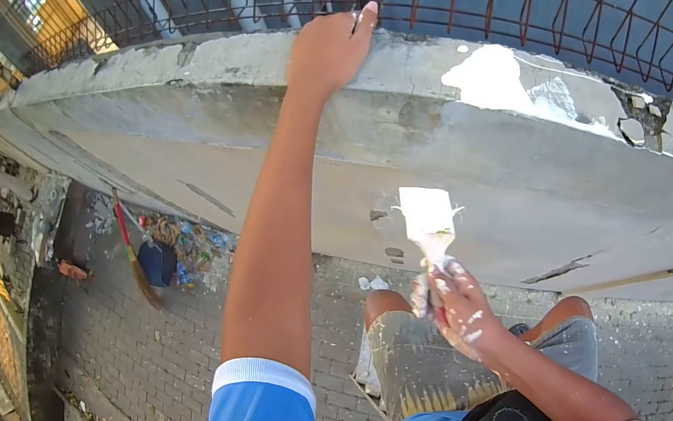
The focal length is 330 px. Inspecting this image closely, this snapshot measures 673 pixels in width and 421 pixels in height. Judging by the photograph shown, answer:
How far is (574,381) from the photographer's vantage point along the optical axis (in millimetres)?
284

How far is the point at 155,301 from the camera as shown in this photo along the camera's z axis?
7.576 ft

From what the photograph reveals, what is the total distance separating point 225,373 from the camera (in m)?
0.22

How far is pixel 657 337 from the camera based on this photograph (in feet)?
4.46

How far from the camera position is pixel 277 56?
15.63 inches

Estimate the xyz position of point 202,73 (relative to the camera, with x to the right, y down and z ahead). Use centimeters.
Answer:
(-19.8, -18.7, 41.8)

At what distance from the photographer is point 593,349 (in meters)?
0.48

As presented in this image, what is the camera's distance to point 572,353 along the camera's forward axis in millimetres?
473

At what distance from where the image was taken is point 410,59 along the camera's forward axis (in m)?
0.35

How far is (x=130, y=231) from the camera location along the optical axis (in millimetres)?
2506

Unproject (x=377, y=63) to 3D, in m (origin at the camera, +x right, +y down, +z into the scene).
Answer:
(0.042, -0.174, 0.366)

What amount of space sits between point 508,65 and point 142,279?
2.69 metres

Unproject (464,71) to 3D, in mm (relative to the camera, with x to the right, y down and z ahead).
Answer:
(140, -159, 334)
